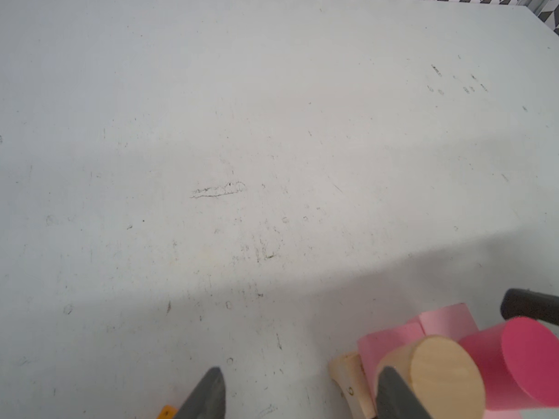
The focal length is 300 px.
Left of the end effector or right of it, where's the red cylinder at (519,354)? right
Along the approach direction, how far is the red cylinder at (519,354) past the fingertips? Use centimeters. 1.7
